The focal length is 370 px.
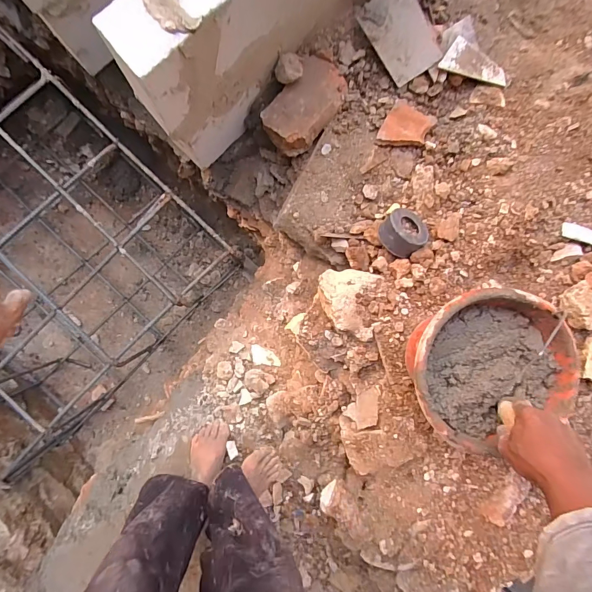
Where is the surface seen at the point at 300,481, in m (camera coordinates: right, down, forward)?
(0.010, 0.456, 0.906)

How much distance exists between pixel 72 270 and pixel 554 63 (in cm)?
155.4

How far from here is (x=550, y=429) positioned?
428mm

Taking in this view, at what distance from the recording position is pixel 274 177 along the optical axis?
871 mm

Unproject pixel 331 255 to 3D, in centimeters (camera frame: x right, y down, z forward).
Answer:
(7.4, -8.5, 76.6)

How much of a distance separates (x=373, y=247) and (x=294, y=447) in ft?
1.666

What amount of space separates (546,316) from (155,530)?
692 millimetres

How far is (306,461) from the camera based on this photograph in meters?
0.874

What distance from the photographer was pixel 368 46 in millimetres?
712

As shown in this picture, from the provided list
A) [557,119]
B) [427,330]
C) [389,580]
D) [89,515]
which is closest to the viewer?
[427,330]

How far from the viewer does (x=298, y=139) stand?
72.6 cm

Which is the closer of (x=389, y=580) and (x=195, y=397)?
(x=389, y=580)

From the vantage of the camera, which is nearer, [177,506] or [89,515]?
[177,506]

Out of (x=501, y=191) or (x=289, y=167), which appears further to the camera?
(x=289, y=167)

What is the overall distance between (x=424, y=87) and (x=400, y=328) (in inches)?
18.20

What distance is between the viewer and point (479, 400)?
0.547 metres

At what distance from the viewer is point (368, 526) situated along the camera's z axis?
2.434 feet

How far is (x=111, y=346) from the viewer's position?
1.413m

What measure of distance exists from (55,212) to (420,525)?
4.955 ft

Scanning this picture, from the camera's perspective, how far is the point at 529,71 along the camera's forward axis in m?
0.684

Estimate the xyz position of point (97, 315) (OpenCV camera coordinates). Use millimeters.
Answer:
(-764, 76, 1413)

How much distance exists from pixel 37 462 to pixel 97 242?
770 millimetres

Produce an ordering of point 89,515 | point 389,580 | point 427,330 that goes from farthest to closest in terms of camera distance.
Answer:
point 89,515 → point 389,580 → point 427,330
